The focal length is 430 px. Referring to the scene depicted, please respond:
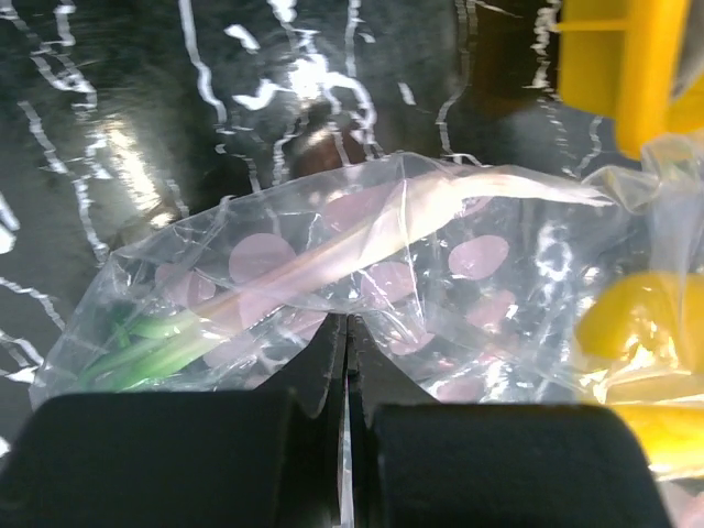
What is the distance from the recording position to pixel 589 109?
0.186m

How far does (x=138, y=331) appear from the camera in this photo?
173 mm

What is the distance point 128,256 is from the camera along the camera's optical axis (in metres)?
0.176

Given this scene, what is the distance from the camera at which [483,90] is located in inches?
7.55

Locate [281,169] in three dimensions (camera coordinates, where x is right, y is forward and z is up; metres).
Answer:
(-0.031, 0.181, 0.041)

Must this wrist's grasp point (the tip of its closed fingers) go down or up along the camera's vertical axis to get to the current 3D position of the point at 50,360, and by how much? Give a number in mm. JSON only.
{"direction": "down", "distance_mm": 21}

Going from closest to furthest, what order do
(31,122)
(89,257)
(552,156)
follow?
(31,122), (89,257), (552,156)

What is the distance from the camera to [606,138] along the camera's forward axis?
8.84 inches

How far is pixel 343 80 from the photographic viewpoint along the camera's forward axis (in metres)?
0.172

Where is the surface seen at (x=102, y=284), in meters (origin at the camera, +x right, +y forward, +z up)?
(-0.104, 0.177, -0.007)

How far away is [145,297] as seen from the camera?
173 millimetres

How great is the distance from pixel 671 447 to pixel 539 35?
171 millimetres

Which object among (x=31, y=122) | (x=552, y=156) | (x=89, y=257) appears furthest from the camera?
(x=552, y=156)

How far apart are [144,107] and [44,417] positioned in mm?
150

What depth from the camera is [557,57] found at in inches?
7.68

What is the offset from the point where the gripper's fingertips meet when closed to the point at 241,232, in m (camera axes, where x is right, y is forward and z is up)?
(-0.045, 0.029, 0.034)

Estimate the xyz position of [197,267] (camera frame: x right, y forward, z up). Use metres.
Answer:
(-0.064, 0.174, 0.000)

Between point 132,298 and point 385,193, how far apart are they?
0.372 ft

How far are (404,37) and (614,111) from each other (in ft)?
0.294

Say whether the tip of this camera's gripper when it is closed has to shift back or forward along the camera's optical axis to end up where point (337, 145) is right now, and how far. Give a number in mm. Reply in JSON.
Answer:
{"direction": "forward", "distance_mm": 34}

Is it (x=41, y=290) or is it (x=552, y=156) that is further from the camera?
(x=552, y=156)

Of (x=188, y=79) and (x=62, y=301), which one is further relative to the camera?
(x=62, y=301)

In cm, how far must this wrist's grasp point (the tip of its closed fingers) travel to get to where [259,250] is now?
5.3

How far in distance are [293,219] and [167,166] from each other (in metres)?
0.053

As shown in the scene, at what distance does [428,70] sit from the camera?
18.0 cm

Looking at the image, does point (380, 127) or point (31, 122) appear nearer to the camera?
point (31, 122)

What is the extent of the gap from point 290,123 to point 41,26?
0.281 ft
